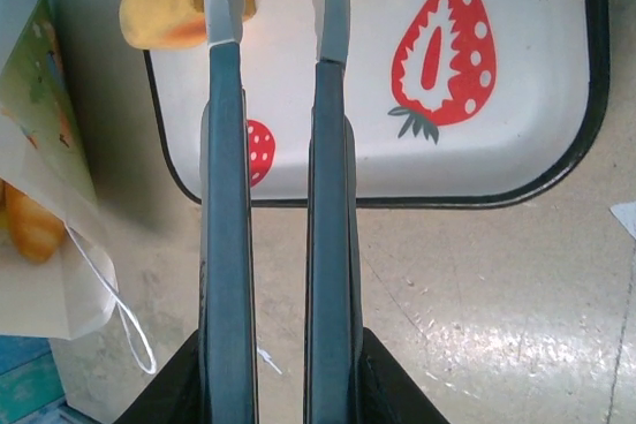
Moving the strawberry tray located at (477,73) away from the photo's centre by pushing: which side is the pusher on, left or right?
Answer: left
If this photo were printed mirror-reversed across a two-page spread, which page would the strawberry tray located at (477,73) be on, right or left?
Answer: left
